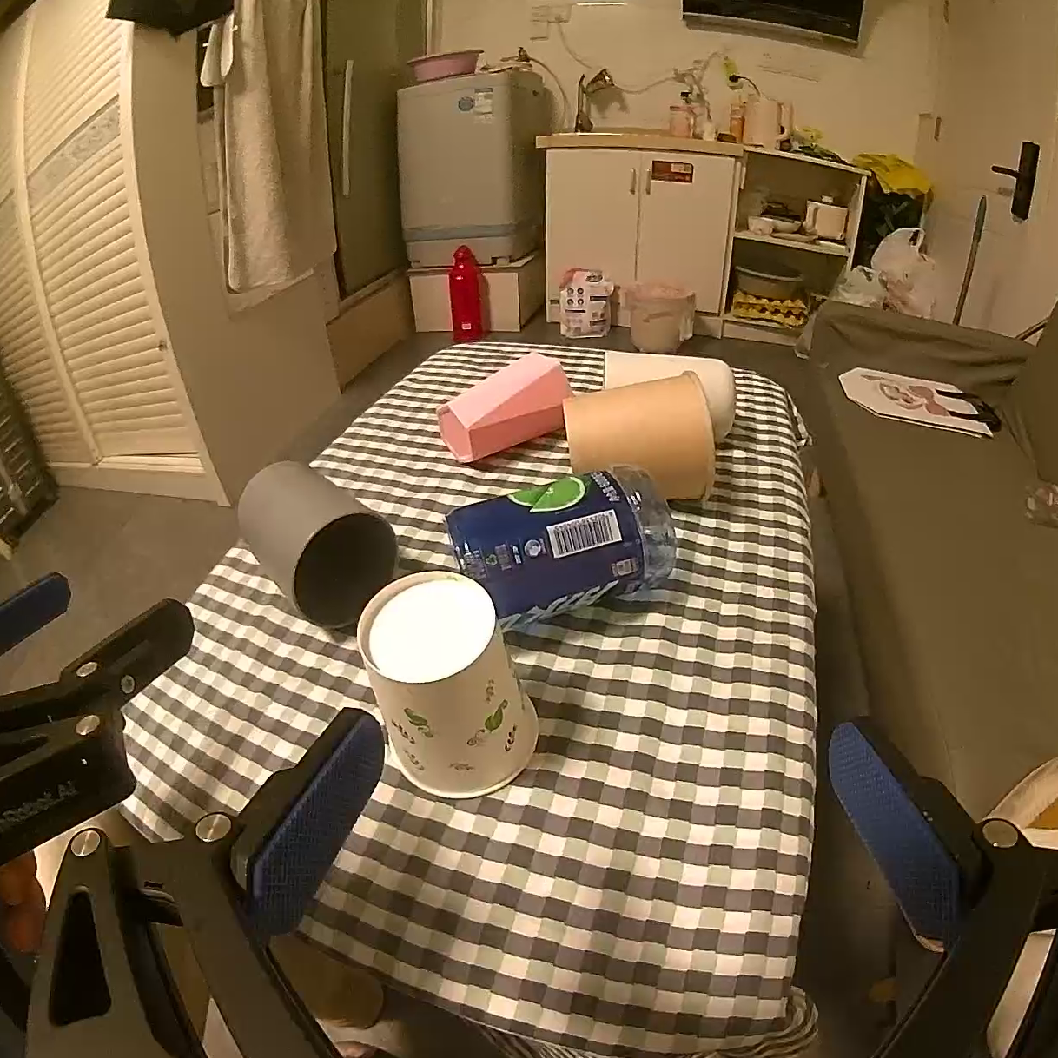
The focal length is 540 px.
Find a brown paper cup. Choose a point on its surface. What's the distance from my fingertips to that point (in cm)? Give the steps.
Where the fingertips would meet: at (614, 707), depth ≈ 12.9 cm
Brown paper cup: at (655, 425), depth ≈ 31.4 cm
Ahead = object depth − fingertip depth = 31.4 − 12.9 = 18.5 cm
Right of the fingertips ≈ 2.6 cm
Down from the fingertips ≈ -11.7 cm
Distance = √(ahead² + right² + down²) = √(18.5² + 2.6² + (-11.7)²) = 22.0 cm
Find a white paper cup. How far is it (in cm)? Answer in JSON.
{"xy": [458, 715], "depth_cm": 18.2}
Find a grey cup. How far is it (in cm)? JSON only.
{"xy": [327, 551], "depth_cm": 30.1}
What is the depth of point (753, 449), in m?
0.426
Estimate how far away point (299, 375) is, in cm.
134.2
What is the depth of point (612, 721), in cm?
24.6
